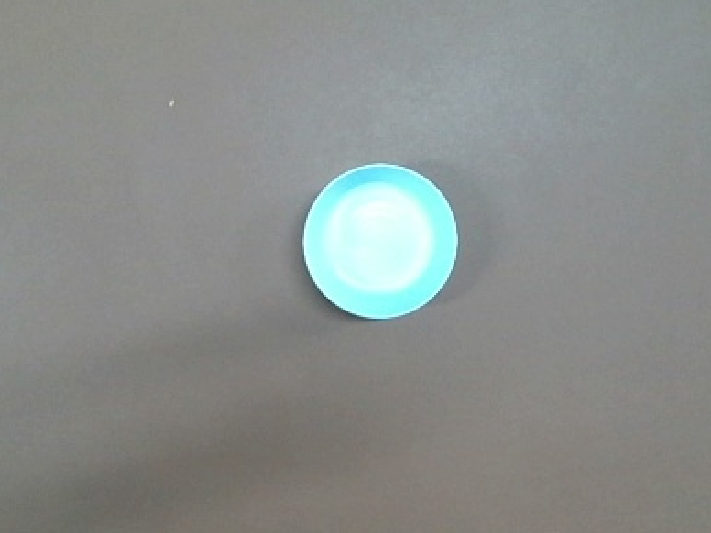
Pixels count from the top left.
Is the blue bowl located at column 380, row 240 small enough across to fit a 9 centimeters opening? no
